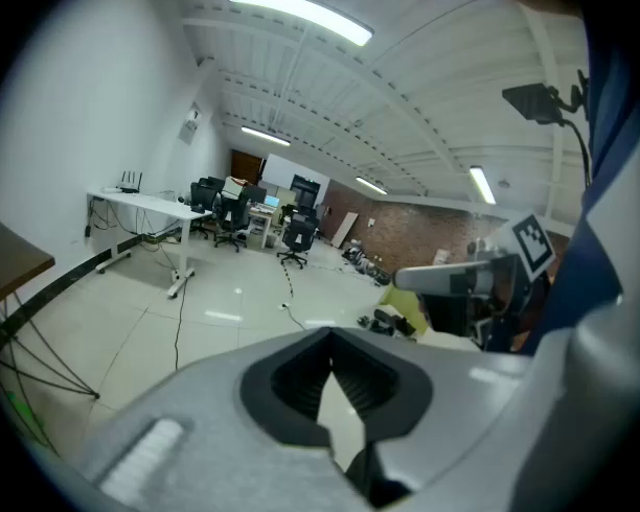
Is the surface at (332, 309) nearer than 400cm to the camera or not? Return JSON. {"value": true}
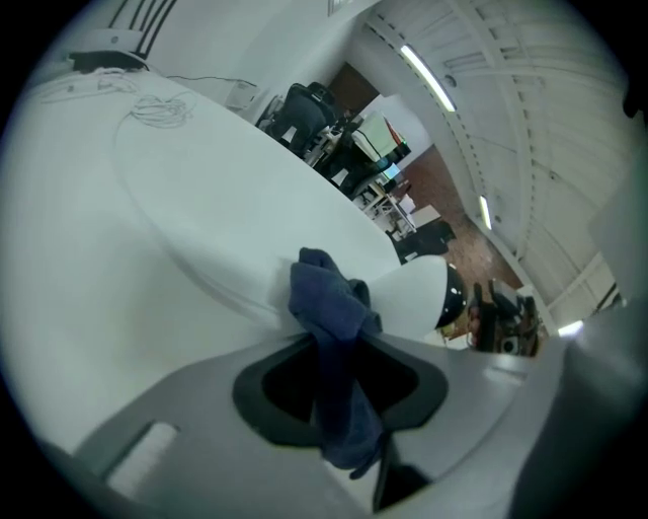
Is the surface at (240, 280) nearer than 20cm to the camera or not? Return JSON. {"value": true}
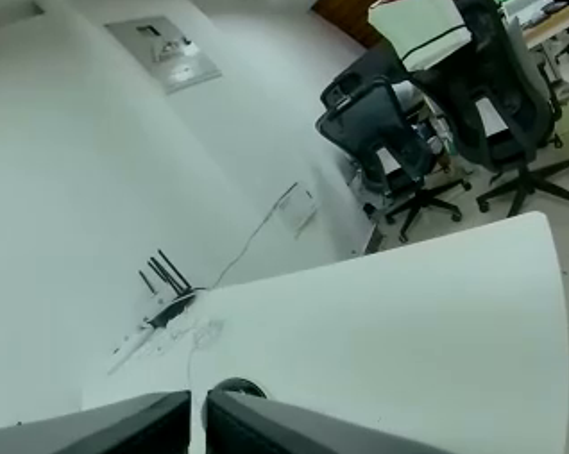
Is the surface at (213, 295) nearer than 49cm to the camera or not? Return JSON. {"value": false}
